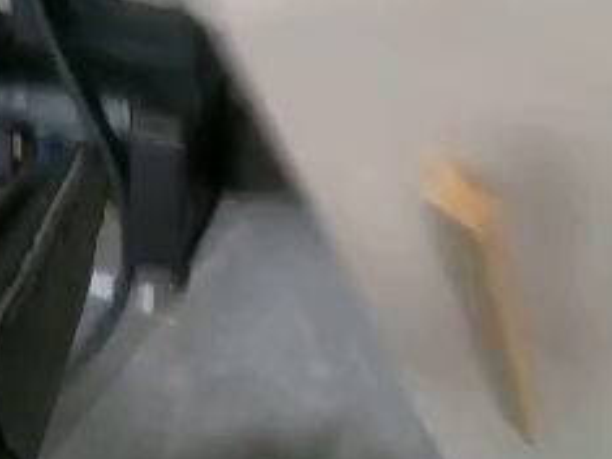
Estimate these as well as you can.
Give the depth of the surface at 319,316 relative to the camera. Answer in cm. About 103.0 cm from the camera.
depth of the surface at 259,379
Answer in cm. Close to 102.6 cm.
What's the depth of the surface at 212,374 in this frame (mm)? Approximately 1054 mm.
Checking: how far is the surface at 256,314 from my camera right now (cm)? That's 106.4 cm.
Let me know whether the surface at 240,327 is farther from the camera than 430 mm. Yes.
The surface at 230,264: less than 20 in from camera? No.
